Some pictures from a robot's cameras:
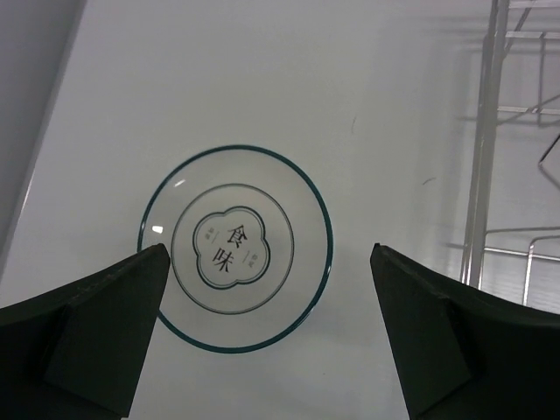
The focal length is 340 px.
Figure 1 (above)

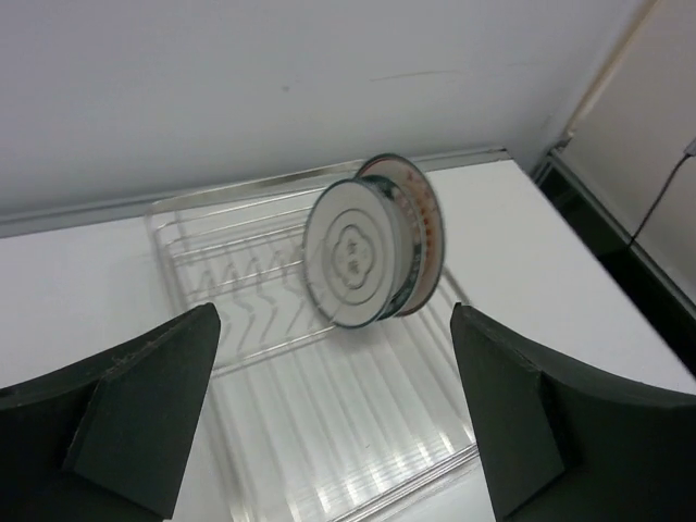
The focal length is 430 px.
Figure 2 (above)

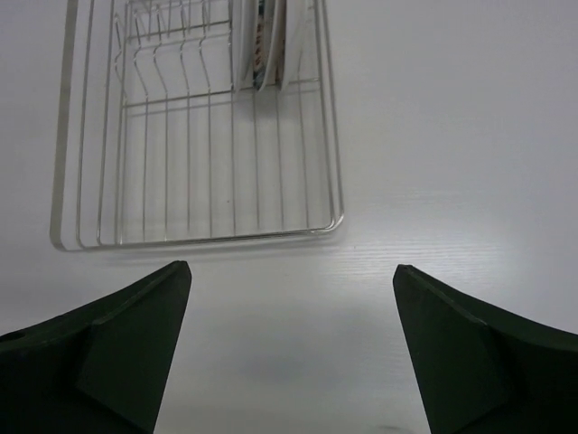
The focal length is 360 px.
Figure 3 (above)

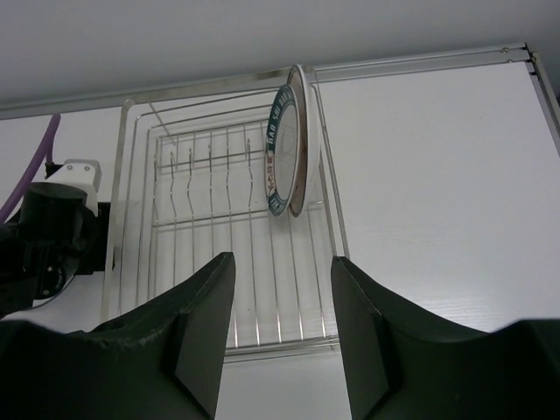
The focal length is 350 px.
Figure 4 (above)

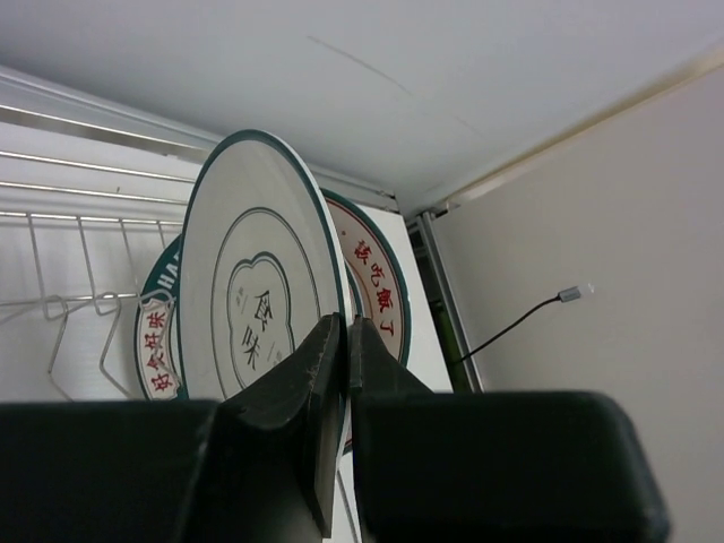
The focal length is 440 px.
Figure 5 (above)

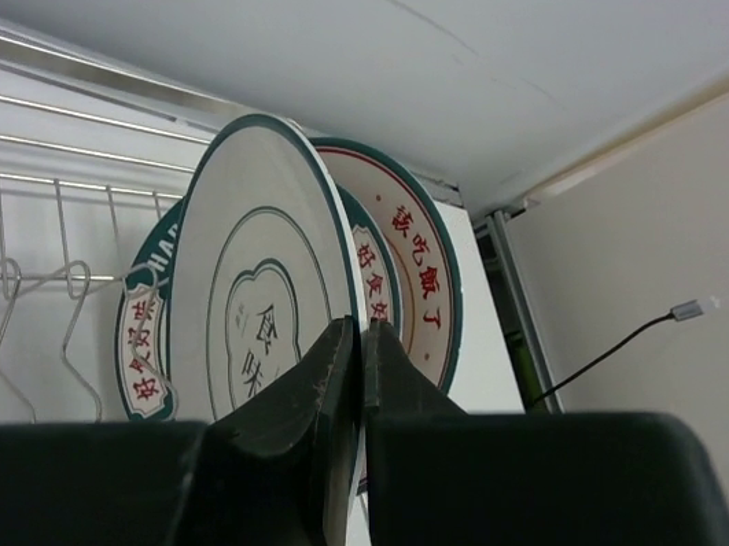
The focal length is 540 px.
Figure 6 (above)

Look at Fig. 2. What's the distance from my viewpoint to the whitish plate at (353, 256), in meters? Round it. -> About 0.54m from the camera.
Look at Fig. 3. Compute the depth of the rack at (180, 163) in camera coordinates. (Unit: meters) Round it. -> Around 0.48m.
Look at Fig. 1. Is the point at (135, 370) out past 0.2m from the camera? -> No
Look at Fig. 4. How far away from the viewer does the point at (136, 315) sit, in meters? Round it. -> Depth: 0.08m.
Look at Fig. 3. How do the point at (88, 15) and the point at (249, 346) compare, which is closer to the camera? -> The point at (249, 346) is closer.
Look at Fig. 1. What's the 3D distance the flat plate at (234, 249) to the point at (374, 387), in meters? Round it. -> Best guess: 0.16m.
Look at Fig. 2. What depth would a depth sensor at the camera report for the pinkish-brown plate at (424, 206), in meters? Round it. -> Maybe 0.46m.
